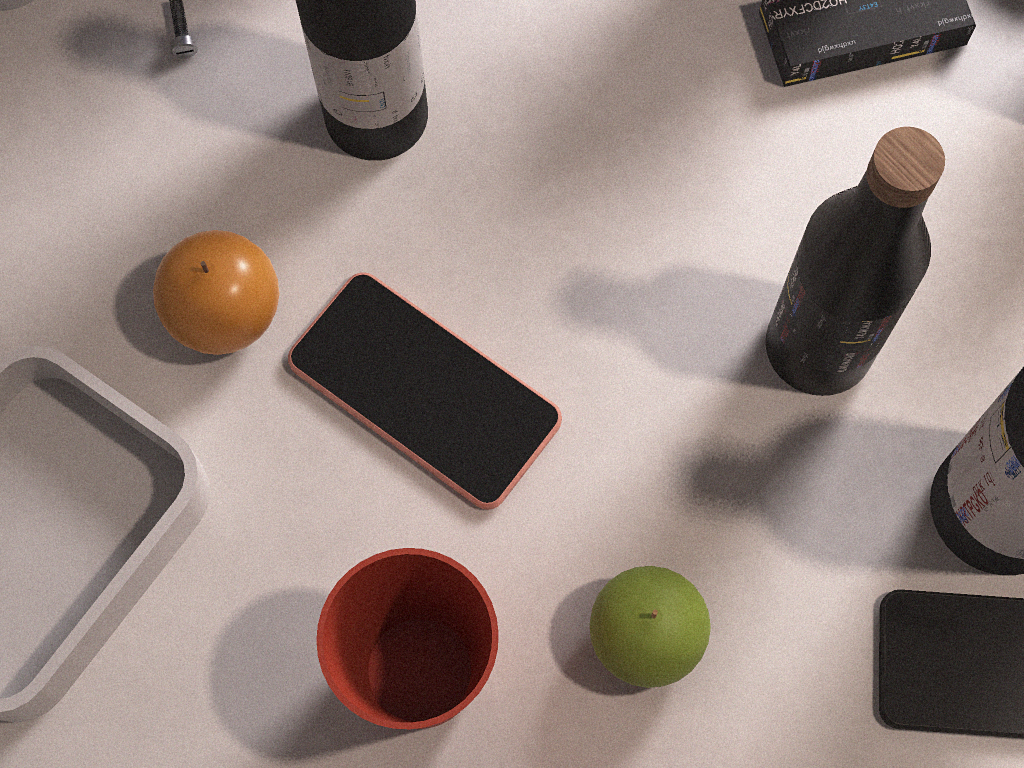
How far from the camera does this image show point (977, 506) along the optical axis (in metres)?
0.836

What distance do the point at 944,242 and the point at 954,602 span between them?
206mm

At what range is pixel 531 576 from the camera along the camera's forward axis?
901 millimetres

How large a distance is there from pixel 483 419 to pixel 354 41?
8.32 inches

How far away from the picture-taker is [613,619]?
84.3cm

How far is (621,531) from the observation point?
909mm

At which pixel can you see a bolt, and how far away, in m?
(182, 36), 0.988 m

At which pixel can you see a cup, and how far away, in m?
(407, 638), 0.887 m

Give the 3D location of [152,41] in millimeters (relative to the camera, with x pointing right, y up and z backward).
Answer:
(-211, 201, -1004)

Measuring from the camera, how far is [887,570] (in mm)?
901

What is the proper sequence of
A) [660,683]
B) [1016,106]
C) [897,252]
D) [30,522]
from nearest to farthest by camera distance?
[897,252] < [660,683] < [30,522] < [1016,106]

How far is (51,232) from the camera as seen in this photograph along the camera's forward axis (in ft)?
3.169

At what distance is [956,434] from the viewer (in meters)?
0.924

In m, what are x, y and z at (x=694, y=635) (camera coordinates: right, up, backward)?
(0.090, -0.124, -0.842)

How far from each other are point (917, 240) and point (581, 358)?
223mm

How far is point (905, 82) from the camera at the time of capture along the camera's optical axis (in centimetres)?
99.2

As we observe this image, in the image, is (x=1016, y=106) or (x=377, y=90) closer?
(x=377, y=90)

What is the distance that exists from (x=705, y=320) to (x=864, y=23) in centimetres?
19.8

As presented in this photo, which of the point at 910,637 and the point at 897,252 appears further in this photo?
the point at 910,637
